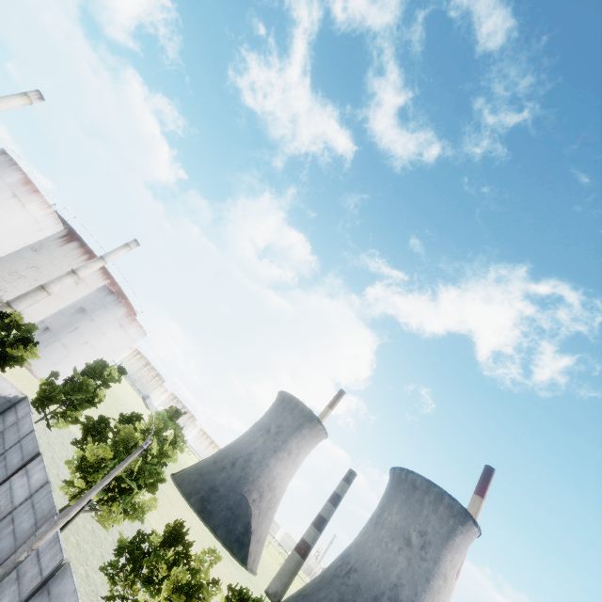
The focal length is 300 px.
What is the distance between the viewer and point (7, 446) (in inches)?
815

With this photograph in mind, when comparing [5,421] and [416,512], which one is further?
[416,512]

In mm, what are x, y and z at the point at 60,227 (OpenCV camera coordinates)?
(-39847, -12243, 49906)

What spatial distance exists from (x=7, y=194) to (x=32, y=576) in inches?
1945

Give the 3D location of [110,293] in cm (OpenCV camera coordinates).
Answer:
(-3605, -134, 5697)

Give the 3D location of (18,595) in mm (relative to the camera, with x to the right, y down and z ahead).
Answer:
(-12054, 12575, 12836)

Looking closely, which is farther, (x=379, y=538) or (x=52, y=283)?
(x=379, y=538)

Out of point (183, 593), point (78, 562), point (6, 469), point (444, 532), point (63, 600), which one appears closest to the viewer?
point (63, 600)

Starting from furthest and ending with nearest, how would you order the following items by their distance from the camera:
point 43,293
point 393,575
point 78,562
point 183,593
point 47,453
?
1. point 393,575
2. point 43,293
3. point 47,453
4. point 78,562
5. point 183,593

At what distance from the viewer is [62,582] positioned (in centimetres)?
1288

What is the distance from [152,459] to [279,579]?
8703cm

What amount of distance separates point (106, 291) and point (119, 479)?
1921 inches

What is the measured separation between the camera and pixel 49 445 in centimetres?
3334

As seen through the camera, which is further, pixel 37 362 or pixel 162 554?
pixel 37 362

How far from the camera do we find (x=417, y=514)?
73438mm

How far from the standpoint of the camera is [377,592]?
63.0 m

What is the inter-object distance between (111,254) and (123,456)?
44.4 meters

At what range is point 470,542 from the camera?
74.2m

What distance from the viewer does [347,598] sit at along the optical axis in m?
62.8

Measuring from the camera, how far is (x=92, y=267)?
5191 centimetres

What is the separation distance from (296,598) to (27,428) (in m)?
75.6

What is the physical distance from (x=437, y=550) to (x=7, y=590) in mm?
83941

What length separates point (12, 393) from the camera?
24281 millimetres
